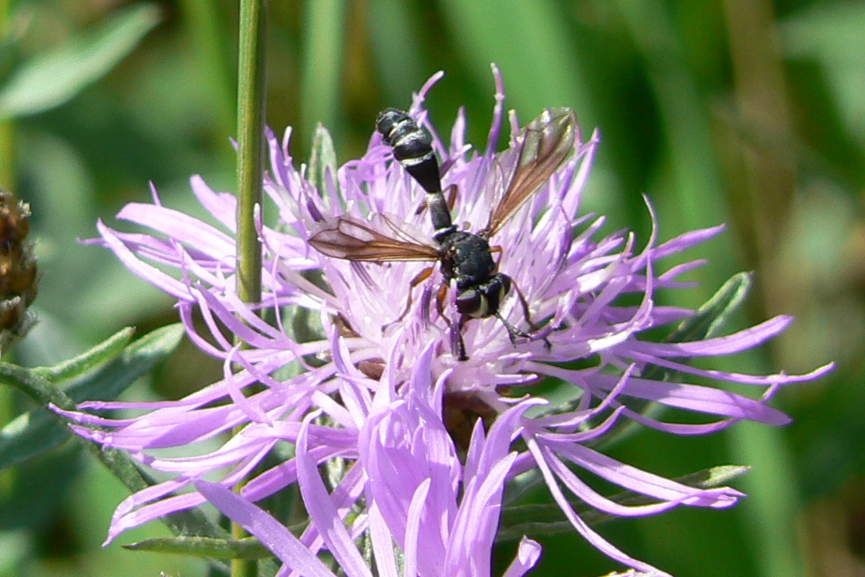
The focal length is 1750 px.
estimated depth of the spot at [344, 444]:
77 mm.
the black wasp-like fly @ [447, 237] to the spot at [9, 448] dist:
24 mm.
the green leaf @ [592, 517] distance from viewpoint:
75 mm.
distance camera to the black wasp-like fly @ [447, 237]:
89 mm.
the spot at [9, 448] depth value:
82 mm.
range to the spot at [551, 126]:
93 mm.
